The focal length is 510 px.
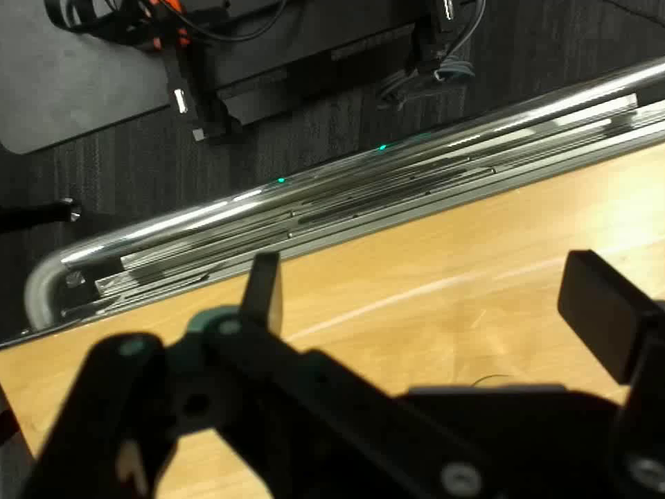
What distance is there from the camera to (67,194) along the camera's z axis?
1.347 meters

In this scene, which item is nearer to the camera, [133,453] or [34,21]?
[133,453]

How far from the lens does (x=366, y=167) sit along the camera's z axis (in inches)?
16.56

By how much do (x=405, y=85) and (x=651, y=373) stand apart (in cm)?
64.0

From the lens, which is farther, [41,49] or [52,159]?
[52,159]

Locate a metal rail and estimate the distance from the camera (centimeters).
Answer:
[397, 150], 41.9 centimeters

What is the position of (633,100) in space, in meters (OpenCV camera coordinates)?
(0.257, -0.127, 0.429)

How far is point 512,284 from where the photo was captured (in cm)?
41.1

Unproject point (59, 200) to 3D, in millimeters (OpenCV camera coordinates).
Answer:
(-713, -128, 1345)

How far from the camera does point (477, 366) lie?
41.9cm

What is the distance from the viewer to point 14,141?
475 millimetres

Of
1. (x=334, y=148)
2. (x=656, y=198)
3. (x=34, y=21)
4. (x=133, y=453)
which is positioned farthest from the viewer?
(x=334, y=148)

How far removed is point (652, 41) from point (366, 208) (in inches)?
44.06

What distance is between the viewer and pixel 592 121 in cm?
43.5

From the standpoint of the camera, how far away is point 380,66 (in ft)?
4.058

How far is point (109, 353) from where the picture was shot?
103 millimetres

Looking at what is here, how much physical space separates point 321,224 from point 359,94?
909 mm

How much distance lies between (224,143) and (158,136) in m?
0.168
